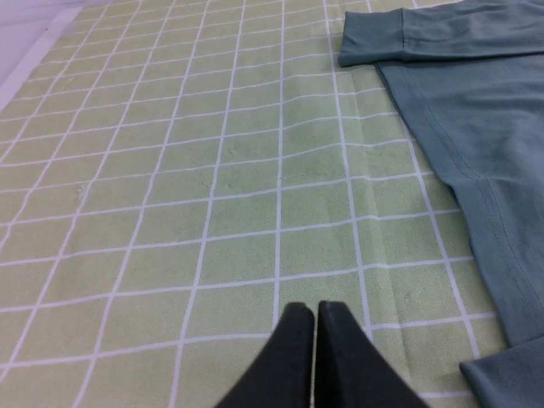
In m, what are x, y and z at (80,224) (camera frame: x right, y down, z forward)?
(-0.127, 0.014, 0.351)

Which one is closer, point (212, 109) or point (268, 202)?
point (268, 202)

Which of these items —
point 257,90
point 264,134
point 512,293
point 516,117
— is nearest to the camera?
point 512,293

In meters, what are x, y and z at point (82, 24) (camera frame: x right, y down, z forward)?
(-0.230, -0.220, 0.647)

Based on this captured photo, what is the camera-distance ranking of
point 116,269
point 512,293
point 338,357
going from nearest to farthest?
point 338,357, point 512,293, point 116,269

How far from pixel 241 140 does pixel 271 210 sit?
8.8 cm

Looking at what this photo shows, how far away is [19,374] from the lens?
0.879 feet

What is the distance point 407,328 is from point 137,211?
0.643 feet

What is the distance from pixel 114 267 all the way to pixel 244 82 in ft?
0.714

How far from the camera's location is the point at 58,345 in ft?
0.909

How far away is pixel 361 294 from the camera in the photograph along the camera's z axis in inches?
10.34

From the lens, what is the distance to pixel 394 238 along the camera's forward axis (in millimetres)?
287

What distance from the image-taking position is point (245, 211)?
1.080 feet

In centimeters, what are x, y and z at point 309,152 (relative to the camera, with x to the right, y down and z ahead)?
(2.6, -3.7, 36.4)

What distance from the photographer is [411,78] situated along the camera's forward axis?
0.411 m

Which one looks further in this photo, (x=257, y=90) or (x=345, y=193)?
(x=257, y=90)

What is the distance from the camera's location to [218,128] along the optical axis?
0.410m

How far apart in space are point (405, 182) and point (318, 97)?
13.0 cm

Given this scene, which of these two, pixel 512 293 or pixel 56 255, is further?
pixel 56 255

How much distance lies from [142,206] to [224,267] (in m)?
0.090

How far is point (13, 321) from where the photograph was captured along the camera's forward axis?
0.973ft

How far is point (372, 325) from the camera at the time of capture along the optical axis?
247 millimetres

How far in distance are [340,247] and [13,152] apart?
0.300 m
